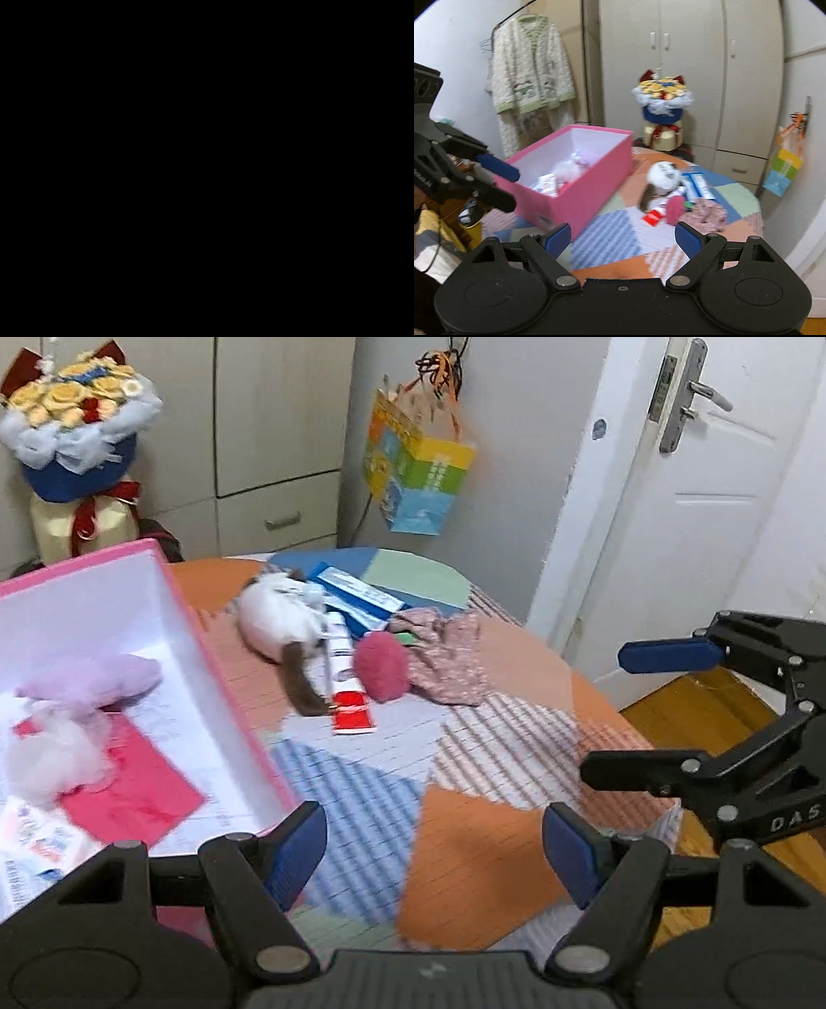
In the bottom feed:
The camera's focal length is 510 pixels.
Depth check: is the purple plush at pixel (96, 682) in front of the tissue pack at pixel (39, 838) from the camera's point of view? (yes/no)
No.
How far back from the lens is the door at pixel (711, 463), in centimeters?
86.4 cm.
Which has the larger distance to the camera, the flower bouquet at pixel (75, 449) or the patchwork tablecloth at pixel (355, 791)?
The flower bouquet.
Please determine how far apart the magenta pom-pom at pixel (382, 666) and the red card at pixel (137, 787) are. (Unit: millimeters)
209 mm.
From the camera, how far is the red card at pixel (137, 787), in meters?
0.314 m.
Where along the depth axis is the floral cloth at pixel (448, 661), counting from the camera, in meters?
0.431 m.
